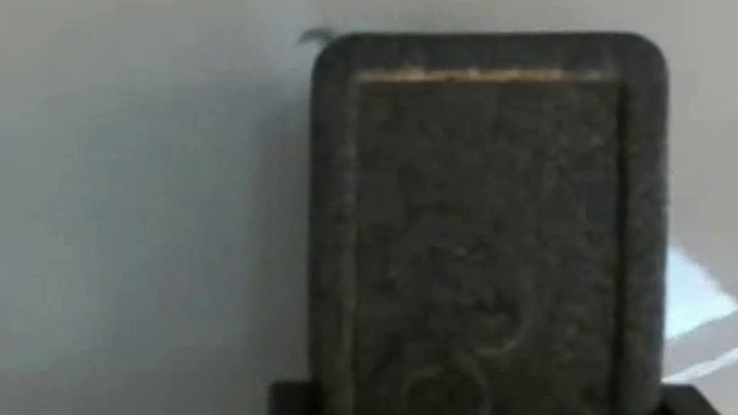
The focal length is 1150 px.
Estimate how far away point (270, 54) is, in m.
0.206
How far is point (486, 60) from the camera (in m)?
0.155
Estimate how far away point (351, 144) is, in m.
0.155
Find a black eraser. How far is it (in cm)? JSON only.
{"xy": [488, 223], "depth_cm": 15.7}
